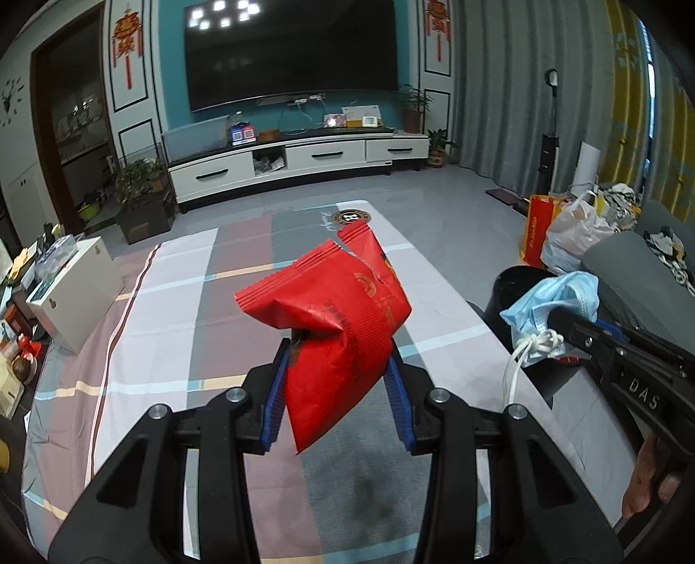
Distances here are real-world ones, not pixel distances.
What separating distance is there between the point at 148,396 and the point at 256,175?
176.8 cm

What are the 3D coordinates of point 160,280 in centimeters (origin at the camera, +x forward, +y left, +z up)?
(41.9, 32.9, -0.2)

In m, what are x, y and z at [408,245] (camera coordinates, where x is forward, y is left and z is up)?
(0.477, -0.132, 0.062)

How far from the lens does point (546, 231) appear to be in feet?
2.928

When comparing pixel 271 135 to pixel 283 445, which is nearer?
pixel 283 445

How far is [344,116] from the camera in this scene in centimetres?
191.6

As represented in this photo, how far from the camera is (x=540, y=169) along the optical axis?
1323mm

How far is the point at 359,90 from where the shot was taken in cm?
177.6

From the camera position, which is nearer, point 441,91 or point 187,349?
point 187,349

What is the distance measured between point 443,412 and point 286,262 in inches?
15.76

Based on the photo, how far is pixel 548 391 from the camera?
28.3 centimetres

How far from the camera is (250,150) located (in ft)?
5.272

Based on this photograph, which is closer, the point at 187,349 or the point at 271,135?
the point at 187,349

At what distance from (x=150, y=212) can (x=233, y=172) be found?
25.05 inches

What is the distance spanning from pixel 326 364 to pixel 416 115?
2502 millimetres

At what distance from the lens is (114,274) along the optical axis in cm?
37.9

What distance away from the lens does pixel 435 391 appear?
7.5cm

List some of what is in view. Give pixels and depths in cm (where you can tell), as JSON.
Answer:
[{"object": "crumpled red snack wrapper", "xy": [334, 316], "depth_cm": 9.5}, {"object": "white TV cabinet", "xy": [299, 160], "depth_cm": 178.1}, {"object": "white box", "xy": [78, 286]}, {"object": "mask", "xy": [534, 303], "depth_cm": 13.7}, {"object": "striped tablecloth", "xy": [174, 312], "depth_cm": 35.6}]
